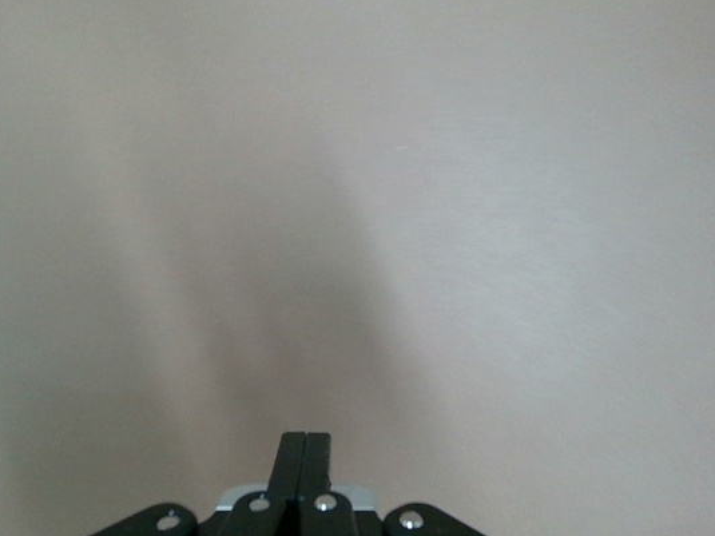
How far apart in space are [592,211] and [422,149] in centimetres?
10.2

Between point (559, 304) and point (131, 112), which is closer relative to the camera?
point (559, 304)

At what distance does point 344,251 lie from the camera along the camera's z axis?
310 millimetres

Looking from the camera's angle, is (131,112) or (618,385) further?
(131,112)

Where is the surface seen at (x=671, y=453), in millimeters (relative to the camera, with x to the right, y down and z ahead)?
(176, 104, 296)

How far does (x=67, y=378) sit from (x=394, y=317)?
8.45 inches

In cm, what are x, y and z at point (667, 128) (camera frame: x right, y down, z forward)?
(17.2, -7.7, 29.3)

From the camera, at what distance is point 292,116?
31.1 cm

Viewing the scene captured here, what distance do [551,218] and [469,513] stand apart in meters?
0.179

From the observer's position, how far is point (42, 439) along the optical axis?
328mm

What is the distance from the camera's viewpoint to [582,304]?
298 mm

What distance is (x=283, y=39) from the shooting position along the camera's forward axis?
0.311m

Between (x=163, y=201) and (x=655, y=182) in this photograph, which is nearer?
(x=655, y=182)

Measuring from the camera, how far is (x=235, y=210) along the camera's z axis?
0.315m

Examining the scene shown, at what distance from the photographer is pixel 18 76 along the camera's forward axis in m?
0.326

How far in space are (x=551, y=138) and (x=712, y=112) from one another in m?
0.086

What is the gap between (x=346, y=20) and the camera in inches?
12.10

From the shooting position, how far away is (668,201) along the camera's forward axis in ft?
0.962

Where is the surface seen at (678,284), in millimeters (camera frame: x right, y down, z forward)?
(178, 9, 294)

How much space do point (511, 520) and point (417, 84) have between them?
260 millimetres

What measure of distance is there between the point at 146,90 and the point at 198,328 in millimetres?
153
